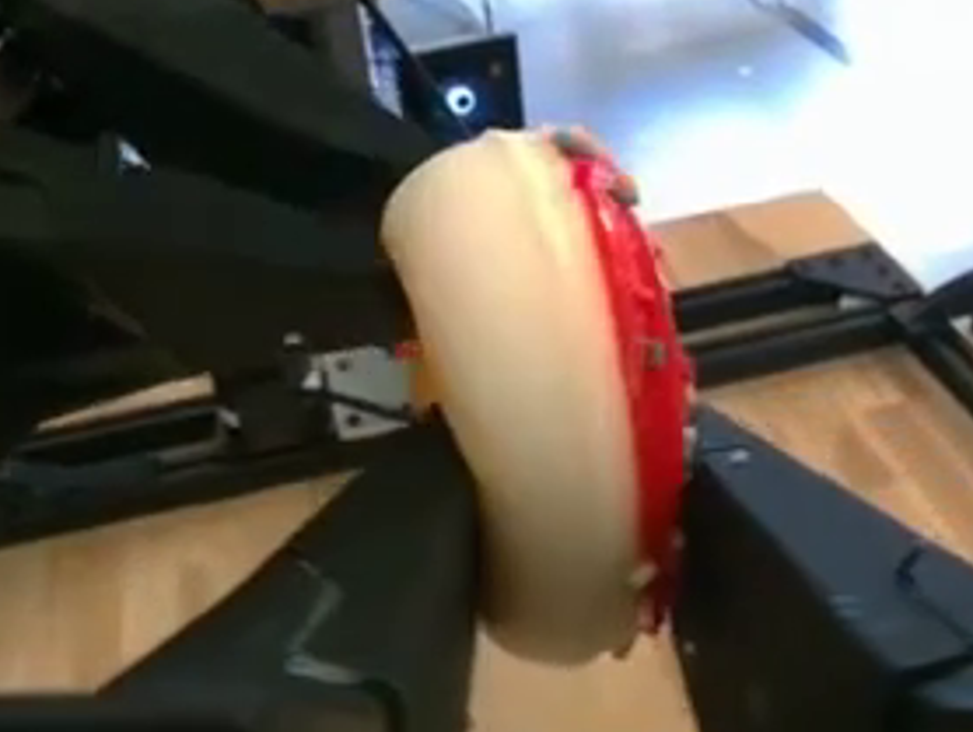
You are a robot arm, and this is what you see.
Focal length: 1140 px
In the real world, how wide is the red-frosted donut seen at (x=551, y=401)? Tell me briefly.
2.1cm or so.

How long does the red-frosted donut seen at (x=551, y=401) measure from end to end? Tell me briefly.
Around 4.6cm, longest side.

